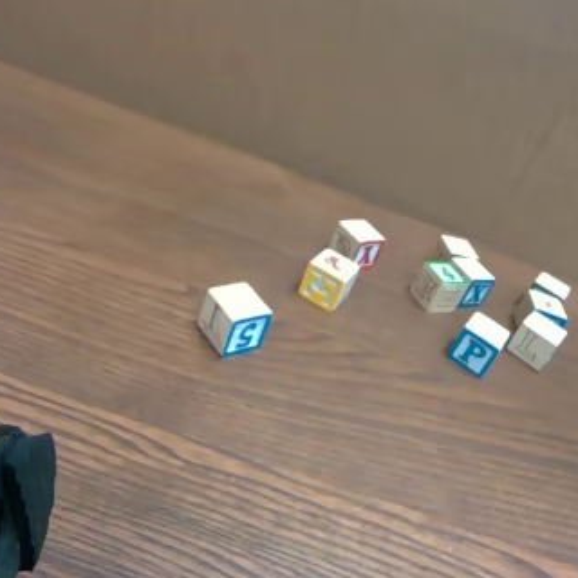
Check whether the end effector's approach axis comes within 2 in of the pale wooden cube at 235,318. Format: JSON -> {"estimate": false}
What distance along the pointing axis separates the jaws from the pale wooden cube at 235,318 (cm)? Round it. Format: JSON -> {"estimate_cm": 22}
